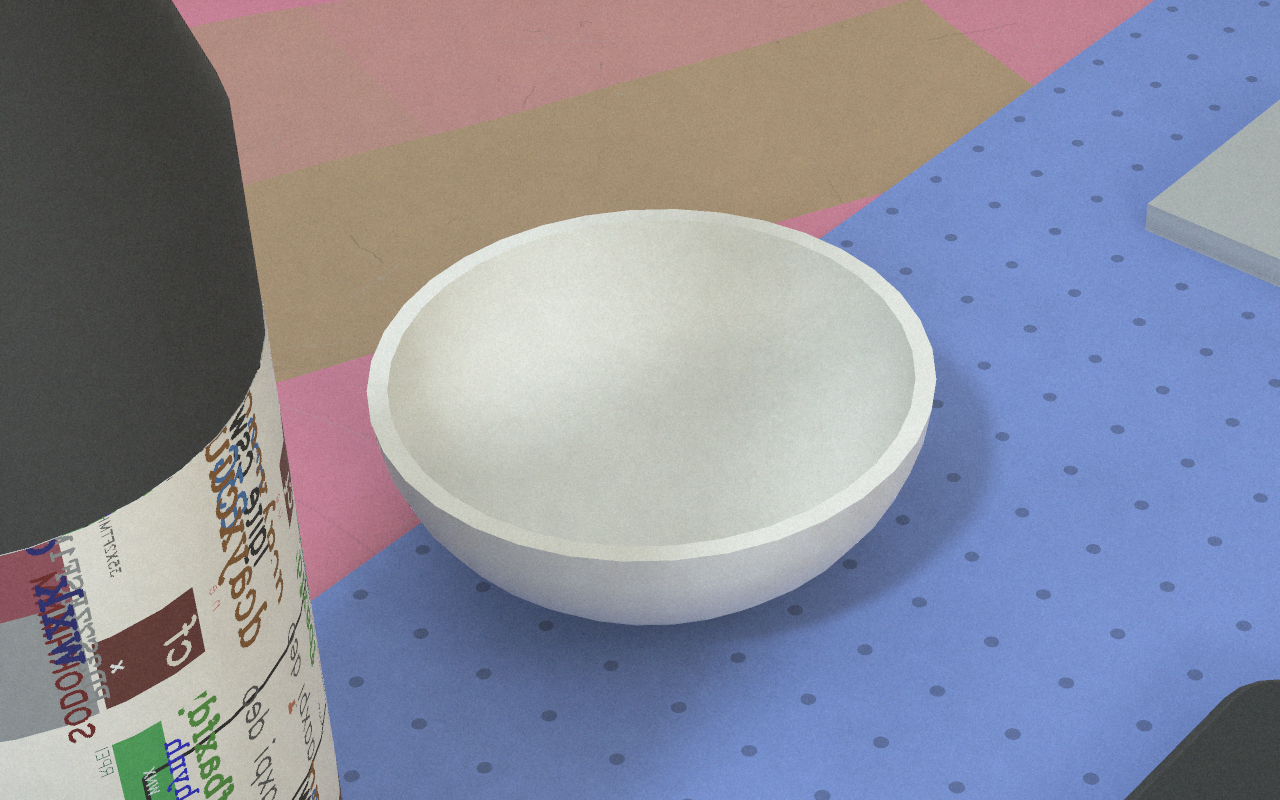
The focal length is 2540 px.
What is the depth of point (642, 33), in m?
0.509
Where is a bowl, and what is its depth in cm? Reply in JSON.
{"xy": [652, 411], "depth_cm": 40.7}
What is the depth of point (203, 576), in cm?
23.5
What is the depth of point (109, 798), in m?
0.241
